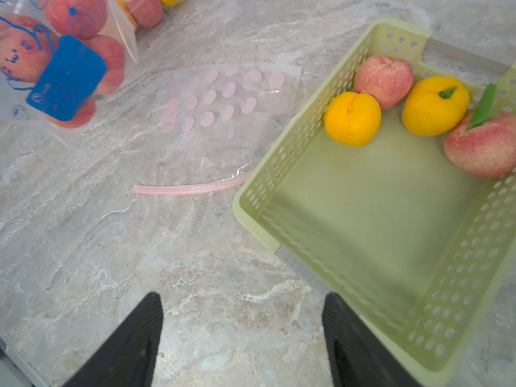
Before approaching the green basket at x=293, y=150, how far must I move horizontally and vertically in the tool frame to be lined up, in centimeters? 6.1 to the right, then 4.0 down
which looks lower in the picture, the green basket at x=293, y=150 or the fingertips The fingertips.
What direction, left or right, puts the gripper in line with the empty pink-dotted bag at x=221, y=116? left
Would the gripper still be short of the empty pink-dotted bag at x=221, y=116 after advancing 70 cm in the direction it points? Nope.
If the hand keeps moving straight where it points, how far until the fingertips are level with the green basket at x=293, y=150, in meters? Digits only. 0.233
